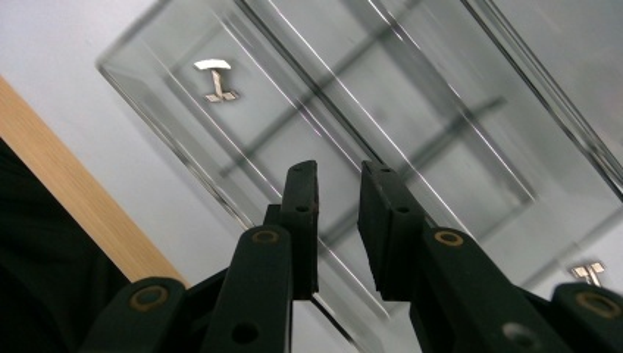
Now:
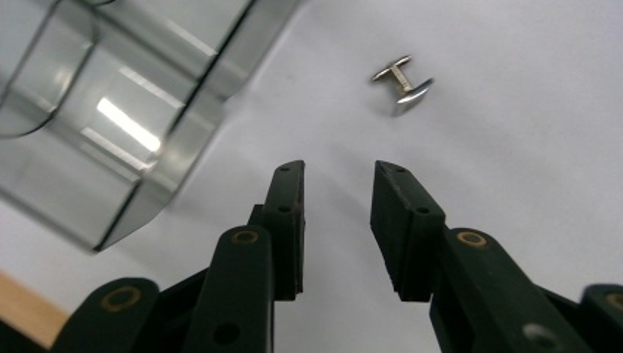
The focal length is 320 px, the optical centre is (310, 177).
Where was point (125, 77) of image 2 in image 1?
hidden
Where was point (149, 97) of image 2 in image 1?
hidden
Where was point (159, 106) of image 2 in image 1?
hidden
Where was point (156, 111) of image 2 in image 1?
hidden
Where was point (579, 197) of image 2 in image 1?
out of view
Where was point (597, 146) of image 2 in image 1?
out of view
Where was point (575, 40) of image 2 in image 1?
out of view
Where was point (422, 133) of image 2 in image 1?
hidden
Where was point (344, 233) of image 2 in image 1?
out of view
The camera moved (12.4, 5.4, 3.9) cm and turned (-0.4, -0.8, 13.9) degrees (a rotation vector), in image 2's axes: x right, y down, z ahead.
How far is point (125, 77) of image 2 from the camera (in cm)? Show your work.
Match in image 1: hidden, so can't triangulate
Estimated depth ~ 13.3 cm
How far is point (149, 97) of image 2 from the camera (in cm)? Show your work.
Match in image 1: hidden, so can't triangulate
Estimated depth ~ 13.4 cm
